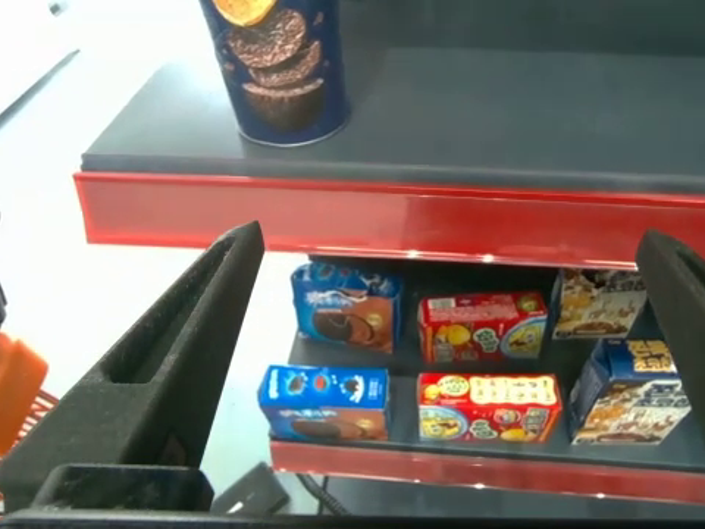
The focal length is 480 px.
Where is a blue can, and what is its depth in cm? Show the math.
Pixel: (275, 36)
Edges: (223, 75), (343, 63)
Span in pixels = √((343 - 223)² + (75 - 63)²) = 121 px
Actual span ≈ 5.9 cm
Depth = focal length · actual span / span in pixels = 480 · 5.9 / 121 = 23.4 cm
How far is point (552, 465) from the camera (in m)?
0.526
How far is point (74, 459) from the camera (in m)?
0.066
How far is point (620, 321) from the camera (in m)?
0.593
